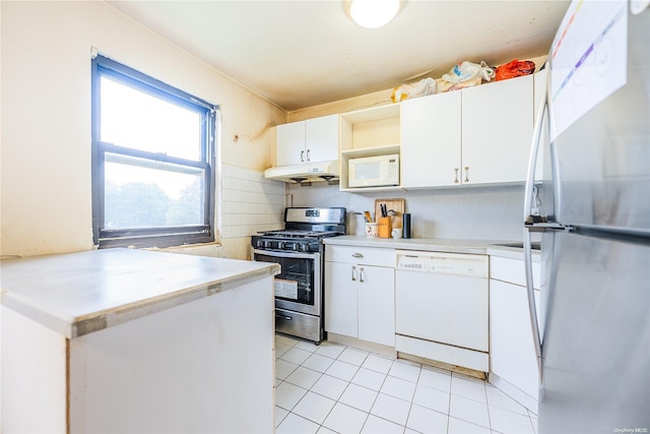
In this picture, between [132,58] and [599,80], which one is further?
[132,58]

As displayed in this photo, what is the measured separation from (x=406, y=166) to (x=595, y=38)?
5.28 ft

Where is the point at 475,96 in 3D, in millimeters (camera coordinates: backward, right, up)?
(-1912, 1139, 913)

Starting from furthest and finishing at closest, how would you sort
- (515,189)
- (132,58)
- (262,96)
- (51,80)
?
(262,96) > (515,189) > (132,58) > (51,80)

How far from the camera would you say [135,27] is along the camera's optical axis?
1.66 metres

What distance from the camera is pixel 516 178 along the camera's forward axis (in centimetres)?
181

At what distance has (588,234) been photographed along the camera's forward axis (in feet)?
1.93

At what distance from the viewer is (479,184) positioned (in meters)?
1.96

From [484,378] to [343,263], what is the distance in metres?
1.25

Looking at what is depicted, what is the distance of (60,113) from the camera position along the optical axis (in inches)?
52.3

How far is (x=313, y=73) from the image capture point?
7.42ft

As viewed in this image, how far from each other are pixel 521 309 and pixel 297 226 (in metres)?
2.07

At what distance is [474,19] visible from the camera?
1630 mm

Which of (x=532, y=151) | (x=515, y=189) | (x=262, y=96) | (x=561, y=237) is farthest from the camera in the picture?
(x=262, y=96)

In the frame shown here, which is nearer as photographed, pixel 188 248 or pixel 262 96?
pixel 188 248

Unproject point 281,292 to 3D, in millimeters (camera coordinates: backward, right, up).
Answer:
(-2363, -403, -702)

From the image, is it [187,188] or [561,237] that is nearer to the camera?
[561,237]

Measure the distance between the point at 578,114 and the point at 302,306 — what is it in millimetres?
2116

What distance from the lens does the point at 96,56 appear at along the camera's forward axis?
1.50 metres

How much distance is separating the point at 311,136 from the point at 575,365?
2403 millimetres

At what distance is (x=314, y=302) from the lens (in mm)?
2217

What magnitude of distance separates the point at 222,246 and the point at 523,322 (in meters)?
2.26

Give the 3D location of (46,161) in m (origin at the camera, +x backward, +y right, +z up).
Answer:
(-1.28, -1.41, 0.28)
